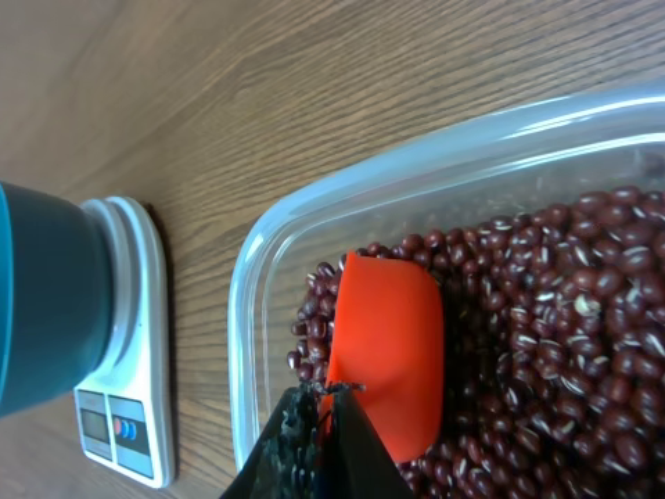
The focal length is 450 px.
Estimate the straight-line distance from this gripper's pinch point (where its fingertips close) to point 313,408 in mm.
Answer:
15

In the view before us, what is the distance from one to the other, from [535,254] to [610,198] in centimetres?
2.4

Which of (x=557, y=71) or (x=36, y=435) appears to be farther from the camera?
(x=36, y=435)

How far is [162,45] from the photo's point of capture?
14.67 inches

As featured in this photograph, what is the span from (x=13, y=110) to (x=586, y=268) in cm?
82.3

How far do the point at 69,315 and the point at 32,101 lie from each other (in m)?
0.53

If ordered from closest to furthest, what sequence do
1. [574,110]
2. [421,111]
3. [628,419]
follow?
[574,110]
[628,419]
[421,111]

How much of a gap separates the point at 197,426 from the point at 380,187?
0.25m

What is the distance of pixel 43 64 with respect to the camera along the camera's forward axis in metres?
0.56

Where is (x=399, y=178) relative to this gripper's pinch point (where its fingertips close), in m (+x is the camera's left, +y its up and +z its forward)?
(-0.017, 0.052, 0.017)

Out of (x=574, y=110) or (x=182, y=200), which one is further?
(x=182, y=200)

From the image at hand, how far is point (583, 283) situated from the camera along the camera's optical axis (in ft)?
0.38

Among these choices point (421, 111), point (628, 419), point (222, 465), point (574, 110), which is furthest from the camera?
point (222, 465)

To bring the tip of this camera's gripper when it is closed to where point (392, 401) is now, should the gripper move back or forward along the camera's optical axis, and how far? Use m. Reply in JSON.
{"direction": "forward", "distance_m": 0.021}

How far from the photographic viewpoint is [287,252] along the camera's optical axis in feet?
0.49

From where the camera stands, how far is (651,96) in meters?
0.07

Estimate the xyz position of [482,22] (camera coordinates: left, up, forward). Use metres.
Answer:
(-0.059, 0.089, 0.175)

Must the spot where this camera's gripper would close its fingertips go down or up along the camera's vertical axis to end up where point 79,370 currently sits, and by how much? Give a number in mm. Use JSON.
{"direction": "down", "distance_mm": 48}

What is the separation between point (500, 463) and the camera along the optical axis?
0.428 feet

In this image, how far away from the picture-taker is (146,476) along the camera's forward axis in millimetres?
319

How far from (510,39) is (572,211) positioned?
8.5 cm

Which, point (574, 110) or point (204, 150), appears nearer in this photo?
point (574, 110)

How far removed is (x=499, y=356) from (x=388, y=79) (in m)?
0.13

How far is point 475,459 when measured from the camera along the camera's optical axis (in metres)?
0.14

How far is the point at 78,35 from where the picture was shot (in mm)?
504

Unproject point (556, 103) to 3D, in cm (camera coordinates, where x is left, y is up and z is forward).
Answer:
(-4.3, 2.8, 8.6)

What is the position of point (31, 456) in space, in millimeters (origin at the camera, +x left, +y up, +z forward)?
(387, -266, 573)
